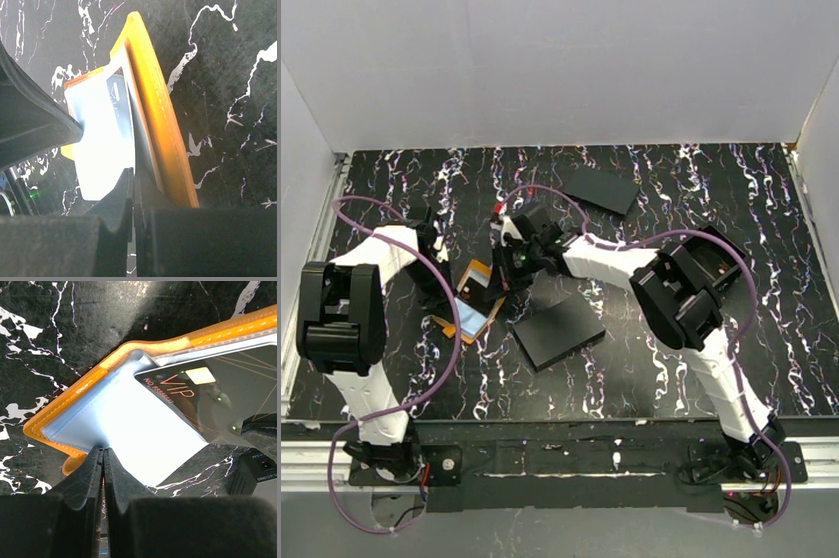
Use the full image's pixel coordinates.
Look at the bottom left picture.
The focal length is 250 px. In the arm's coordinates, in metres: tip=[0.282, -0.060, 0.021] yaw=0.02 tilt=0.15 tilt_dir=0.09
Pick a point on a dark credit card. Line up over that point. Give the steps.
Dark credit card: pixel (235, 390)
Where the gripper would land: (100, 440)
Error right in the picture ≈ 0.053 m
Error up in the picture ≈ 0.057 m
Picture right, in the arm's axes = (cos(yaw), sin(yaw)) = (cos(0.02), sin(0.02)) = (1.000, 0.020)
Picture up, in the arm's axes = (-sin(yaw), cos(yaw)) = (-0.020, 1.000)
Move = error right * picture right + error up * picture up = 0.053 * (1.000, 0.020) + 0.057 * (-0.020, 1.000) = (0.052, 0.058) m
New position = tip + move = (0.282, -0.060) + (0.052, 0.058) = (0.334, -0.002) m
Length of the move = sqrt(0.052^2 + 0.058^2) = 0.078 m
Already lined up (within 0.02 m)? 0.078 >= 0.02, so no
